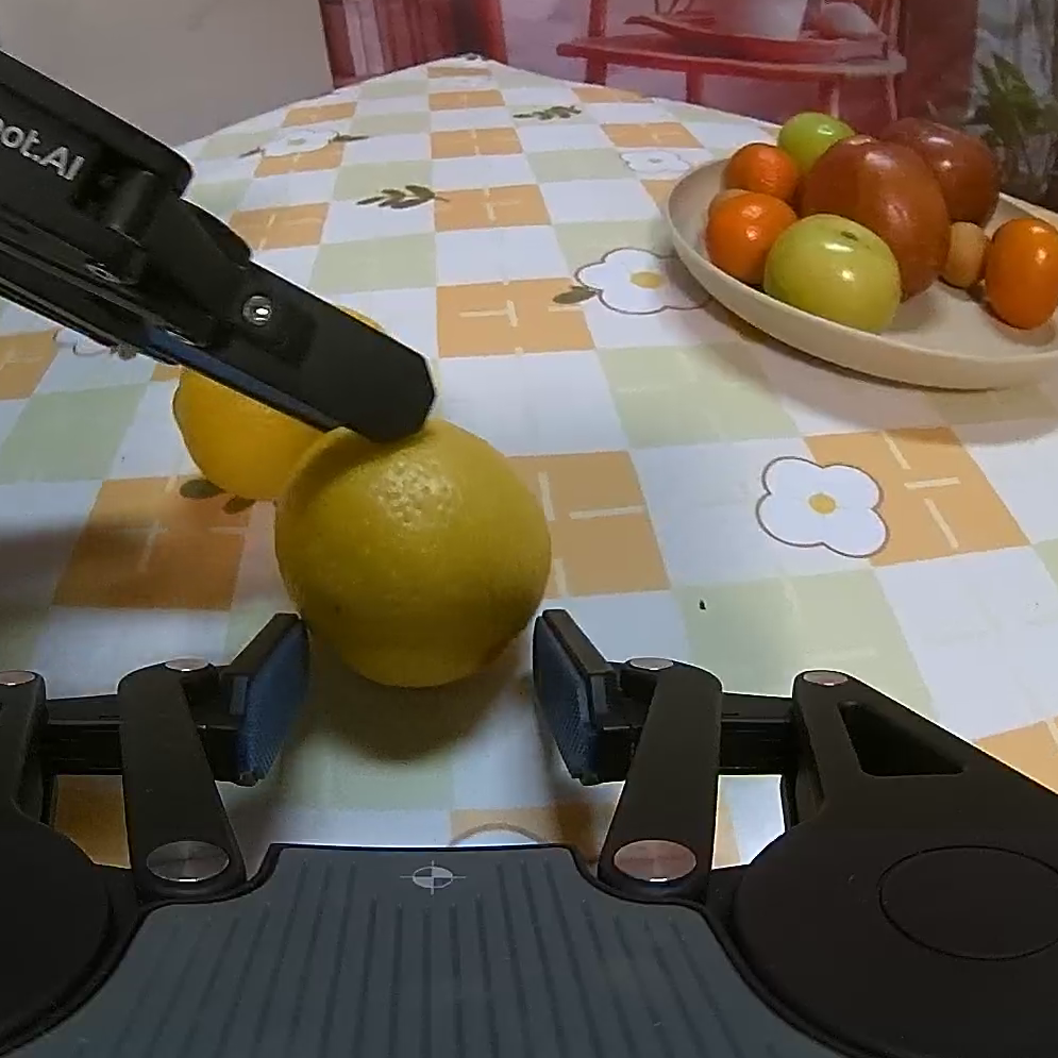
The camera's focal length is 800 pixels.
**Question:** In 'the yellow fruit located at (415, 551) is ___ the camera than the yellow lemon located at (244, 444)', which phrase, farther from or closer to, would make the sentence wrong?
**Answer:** farther from

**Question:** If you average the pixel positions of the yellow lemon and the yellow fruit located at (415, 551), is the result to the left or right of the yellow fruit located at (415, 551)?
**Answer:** left

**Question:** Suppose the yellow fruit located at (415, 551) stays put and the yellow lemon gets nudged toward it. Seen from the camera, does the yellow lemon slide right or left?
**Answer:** right

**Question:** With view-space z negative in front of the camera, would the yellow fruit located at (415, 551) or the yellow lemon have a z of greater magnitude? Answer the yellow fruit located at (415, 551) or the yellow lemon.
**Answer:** the yellow lemon

